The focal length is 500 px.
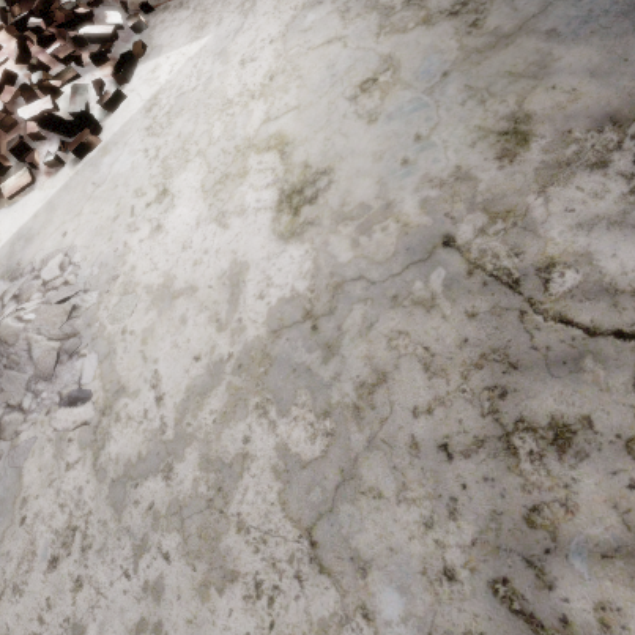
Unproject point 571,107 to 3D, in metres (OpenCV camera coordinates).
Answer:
(1.10, -0.91, 2.01)

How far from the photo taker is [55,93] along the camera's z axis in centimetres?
418

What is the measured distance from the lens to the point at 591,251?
1738 millimetres

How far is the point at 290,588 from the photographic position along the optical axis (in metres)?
1.86

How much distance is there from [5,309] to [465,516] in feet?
10.7

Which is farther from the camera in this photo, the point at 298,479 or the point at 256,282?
the point at 256,282

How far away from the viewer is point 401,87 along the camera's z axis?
2600mm

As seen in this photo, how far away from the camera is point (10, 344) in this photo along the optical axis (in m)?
3.17

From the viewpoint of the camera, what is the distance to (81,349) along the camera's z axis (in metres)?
3.04

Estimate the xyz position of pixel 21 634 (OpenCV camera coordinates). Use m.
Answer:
(-1.24, 1.35, 2.43)

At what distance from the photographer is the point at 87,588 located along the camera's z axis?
234 cm

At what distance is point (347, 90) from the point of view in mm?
2812

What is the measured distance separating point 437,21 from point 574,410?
7.38 feet

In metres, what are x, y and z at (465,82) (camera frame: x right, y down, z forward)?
(0.74, -1.17, 2.38)

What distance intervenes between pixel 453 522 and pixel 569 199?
128 cm

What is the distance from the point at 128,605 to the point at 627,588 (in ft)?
6.09

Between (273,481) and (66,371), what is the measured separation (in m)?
1.56

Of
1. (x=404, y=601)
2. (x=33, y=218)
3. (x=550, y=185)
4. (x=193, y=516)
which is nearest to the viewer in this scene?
(x=404, y=601)

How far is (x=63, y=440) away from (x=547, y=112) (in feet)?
9.32

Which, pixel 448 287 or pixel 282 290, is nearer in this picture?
pixel 448 287

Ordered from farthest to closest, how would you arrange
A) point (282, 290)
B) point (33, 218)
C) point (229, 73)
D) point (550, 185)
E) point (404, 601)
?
1. point (33, 218)
2. point (229, 73)
3. point (282, 290)
4. point (550, 185)
5. point (404, 601)

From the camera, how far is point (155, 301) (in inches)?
114
